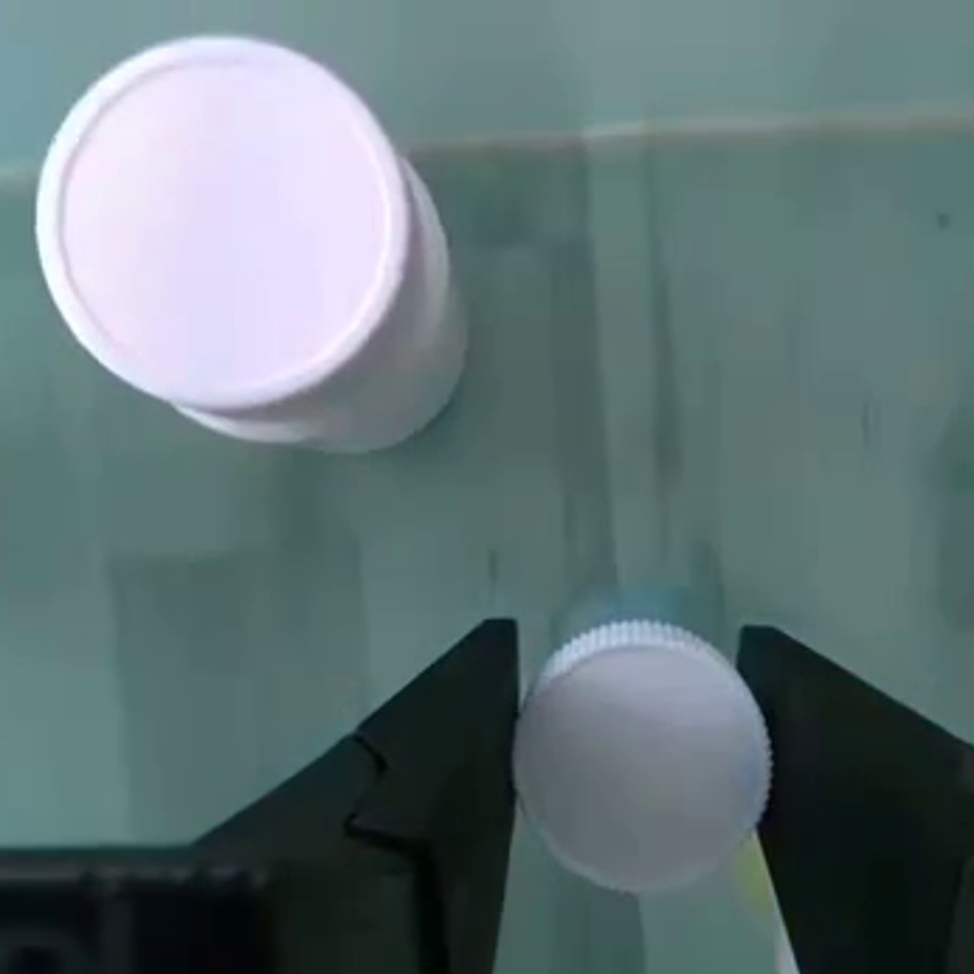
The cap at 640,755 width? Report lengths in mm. About 24 mm.
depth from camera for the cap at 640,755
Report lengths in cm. About 8.8 cm.
